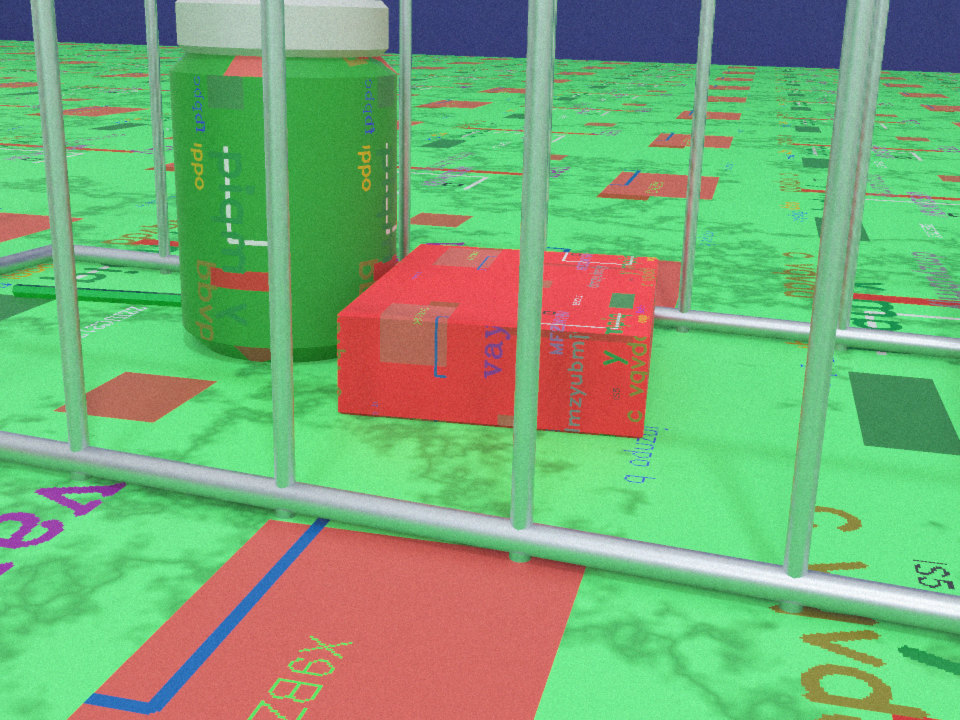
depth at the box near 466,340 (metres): 0.271
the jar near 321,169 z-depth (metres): 0.305
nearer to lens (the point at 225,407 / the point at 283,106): point at 283,106
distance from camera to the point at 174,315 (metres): 0.370
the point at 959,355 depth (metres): 0.338
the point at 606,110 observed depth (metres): 1.247
